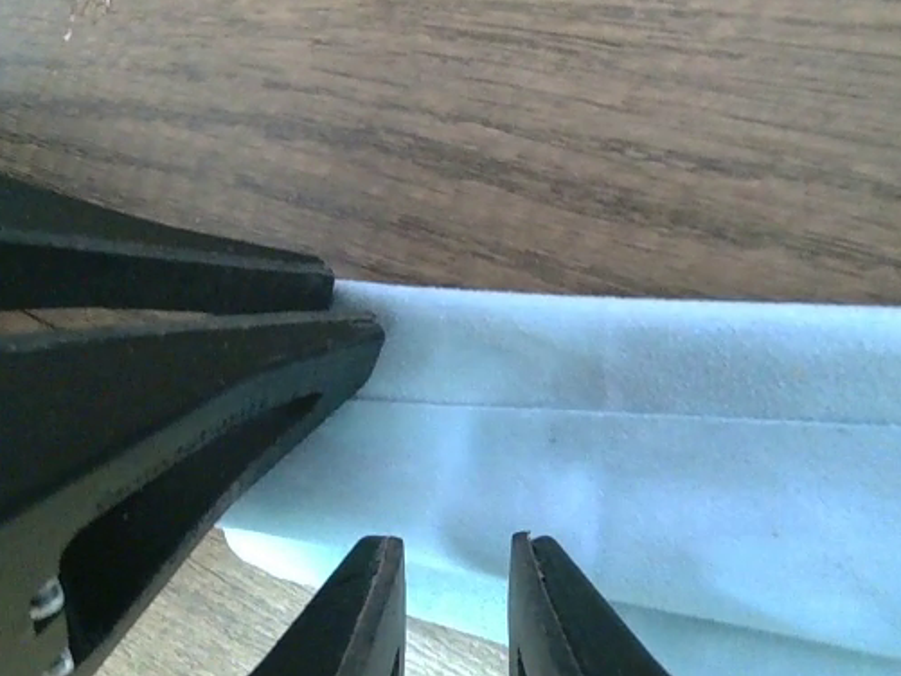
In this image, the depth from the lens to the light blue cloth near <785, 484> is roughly 97 millimetres.
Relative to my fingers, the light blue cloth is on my right.
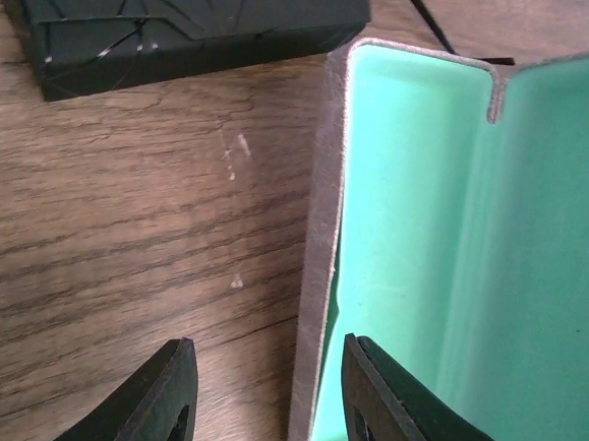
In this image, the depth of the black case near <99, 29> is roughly 130 millimetres.
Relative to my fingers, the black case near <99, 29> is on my left.
